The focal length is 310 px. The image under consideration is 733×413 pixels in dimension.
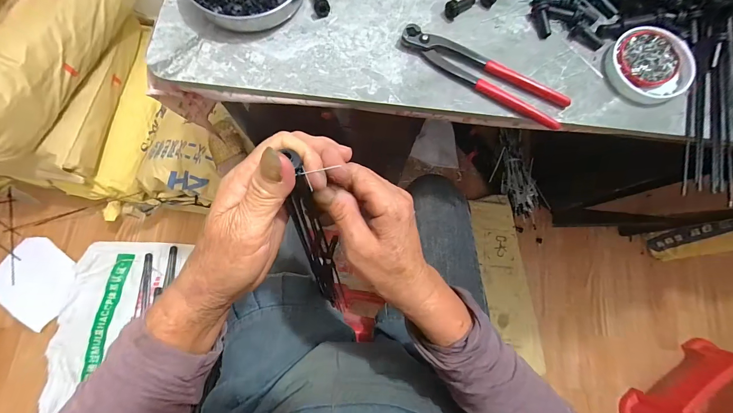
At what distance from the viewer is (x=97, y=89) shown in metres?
0.894

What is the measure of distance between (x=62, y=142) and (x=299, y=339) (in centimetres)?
91.5

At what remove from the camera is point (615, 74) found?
1.163 feet

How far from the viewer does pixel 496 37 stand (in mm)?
378

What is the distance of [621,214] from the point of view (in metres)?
1.054

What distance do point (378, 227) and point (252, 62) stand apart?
0.263 m

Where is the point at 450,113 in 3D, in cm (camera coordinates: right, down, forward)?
(9.8, -10.8, 36.1)

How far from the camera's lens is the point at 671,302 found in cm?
114.7

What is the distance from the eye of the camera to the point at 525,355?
107.3cm

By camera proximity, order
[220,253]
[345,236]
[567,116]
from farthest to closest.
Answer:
[567,116] → [345,236] → [220,253]

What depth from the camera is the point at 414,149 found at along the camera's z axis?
1114mm

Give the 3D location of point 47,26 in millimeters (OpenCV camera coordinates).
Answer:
(-786, -442, 767)

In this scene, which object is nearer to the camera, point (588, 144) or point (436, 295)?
point (436, 295)

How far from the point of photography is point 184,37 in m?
0.364

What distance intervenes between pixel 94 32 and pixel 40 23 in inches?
4.13

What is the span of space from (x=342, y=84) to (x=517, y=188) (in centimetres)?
94.7

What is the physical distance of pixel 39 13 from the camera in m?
0.764

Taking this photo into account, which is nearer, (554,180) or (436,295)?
(436,295)

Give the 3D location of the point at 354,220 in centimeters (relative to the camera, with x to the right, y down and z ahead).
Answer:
(-0.9, 1.0, 22.7)

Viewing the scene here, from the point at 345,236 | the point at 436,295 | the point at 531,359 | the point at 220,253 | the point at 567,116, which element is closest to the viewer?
the point at 220,253

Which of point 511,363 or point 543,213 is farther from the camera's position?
point 543,213

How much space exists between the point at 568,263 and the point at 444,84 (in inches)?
41.71

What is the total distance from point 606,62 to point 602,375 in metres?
1.199
